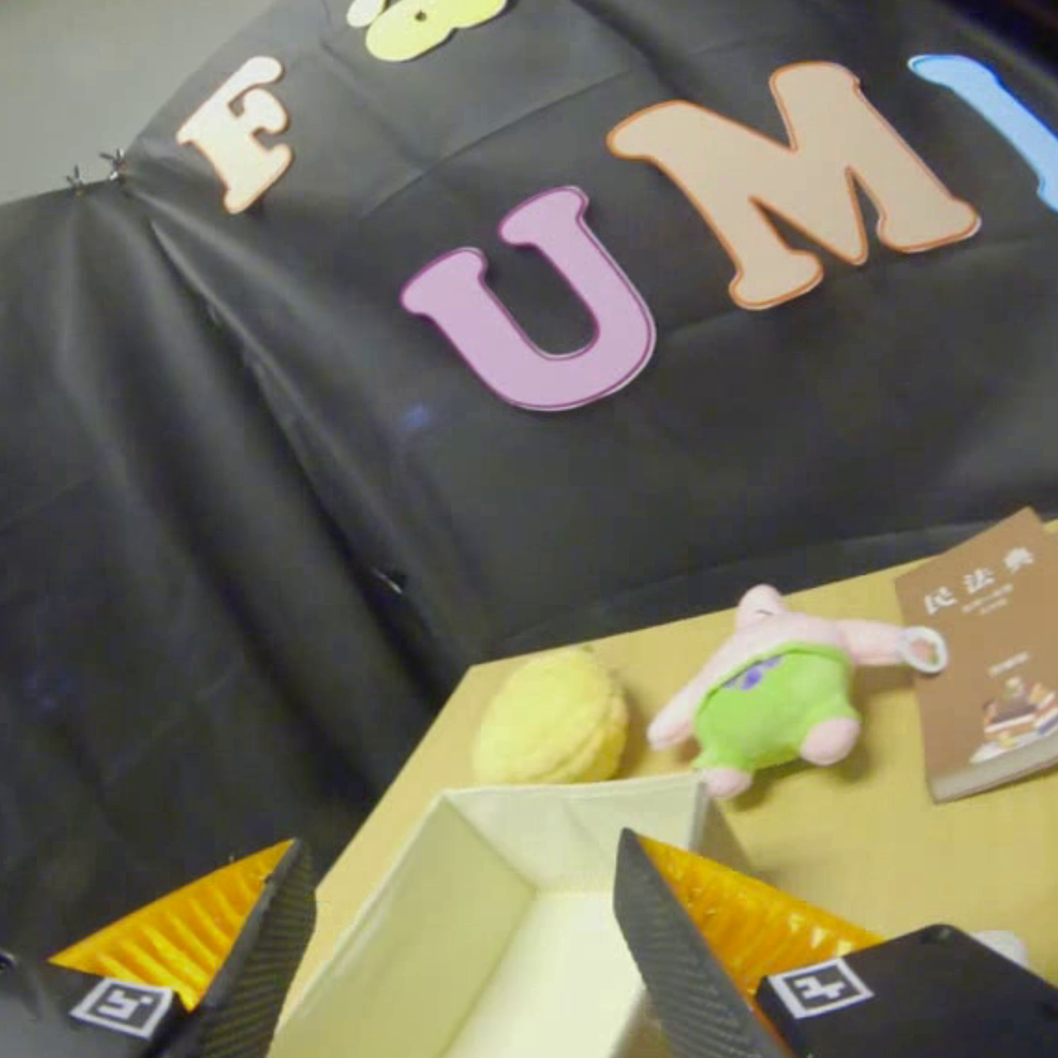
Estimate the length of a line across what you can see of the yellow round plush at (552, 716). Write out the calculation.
Actual size ≈ 14.2 cm
Opposite edges: (481, 716), (629, 716)
Apparent size = 629 − 481 = 148 px
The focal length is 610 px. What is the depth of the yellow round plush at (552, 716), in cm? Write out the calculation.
Distance = focal length × actual size / apparent size = 610 × 14.2 / 148 = 58.5 cm
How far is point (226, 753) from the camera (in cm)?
83.8
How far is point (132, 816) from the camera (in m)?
0.718
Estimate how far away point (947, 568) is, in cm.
44.1
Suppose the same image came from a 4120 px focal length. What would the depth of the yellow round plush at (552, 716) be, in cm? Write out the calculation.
Distance = focal length × actual size / apparent size = 4120 × 14.2 / 148 = 395.3 cm
